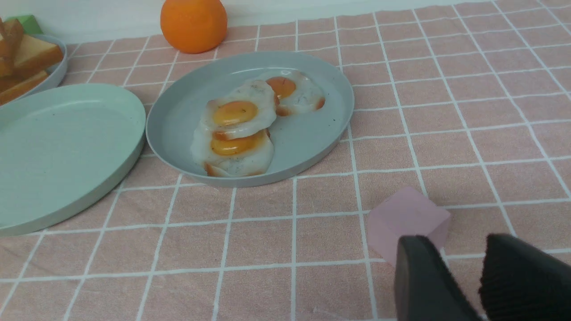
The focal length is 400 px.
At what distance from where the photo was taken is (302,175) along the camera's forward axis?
0.320 m

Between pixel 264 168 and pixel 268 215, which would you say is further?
pixel 264 168

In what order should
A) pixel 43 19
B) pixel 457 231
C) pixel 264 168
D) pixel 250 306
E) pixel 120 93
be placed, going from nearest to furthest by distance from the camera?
pixel 250 306
pixel 457 231
pixel 264 168
pixel 120 93
pixel 43 19

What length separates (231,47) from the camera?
0.485 metres

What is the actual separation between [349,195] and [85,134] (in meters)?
0.261

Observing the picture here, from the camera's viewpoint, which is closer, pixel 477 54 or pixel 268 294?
pixel 268 294

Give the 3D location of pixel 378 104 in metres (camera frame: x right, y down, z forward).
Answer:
(0.078, -0.059, 0.374)

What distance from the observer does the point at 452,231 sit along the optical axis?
0.269m

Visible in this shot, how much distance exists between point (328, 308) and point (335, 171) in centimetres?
11.3

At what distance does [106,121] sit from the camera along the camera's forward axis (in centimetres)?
39.9

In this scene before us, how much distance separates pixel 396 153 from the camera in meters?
0.326

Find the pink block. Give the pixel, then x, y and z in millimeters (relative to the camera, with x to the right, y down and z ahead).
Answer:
[406, 219], at (65, 30, 234)

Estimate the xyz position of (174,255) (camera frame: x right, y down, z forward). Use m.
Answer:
(-0.082, 0.060, 0.279)

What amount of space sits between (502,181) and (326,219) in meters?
0.131

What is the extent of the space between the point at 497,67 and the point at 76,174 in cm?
40.0

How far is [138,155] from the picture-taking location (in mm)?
346

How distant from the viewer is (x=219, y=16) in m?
0.464

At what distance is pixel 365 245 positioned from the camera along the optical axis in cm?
26.8
